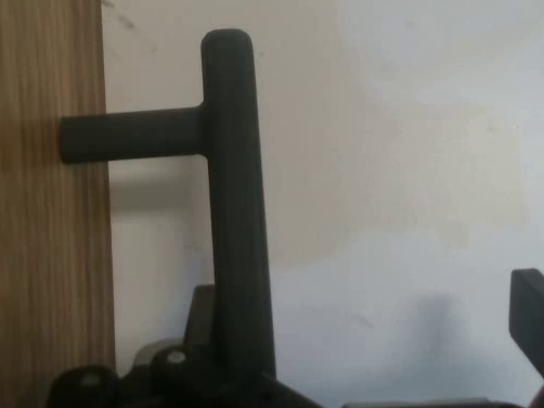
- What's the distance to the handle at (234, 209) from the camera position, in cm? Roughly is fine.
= 15
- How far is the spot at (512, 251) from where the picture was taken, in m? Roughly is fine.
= 0.24
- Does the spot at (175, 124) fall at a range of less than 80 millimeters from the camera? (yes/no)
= no
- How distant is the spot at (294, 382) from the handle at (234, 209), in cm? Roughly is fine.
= 11
